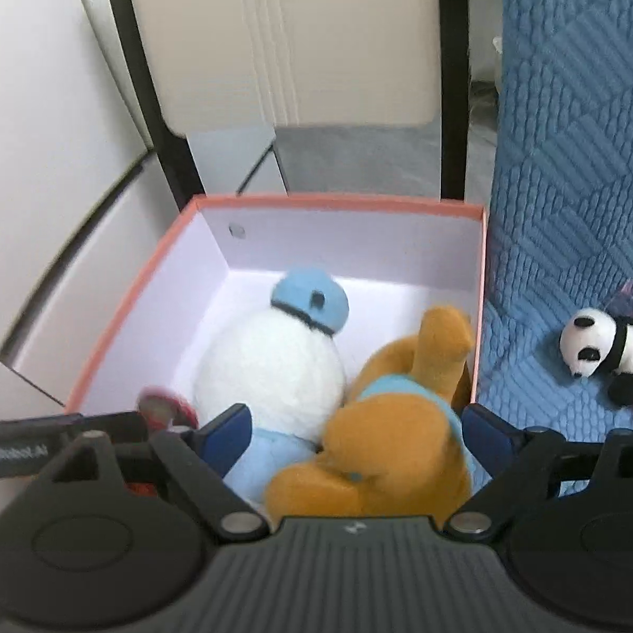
Depth estimate for the panda, please. Answer: The depth of the panda is 0.31 m.
Edge to edge, how wide is the blue cap? Answer: Side to side, the width of the blue cap is about 0.06 m.
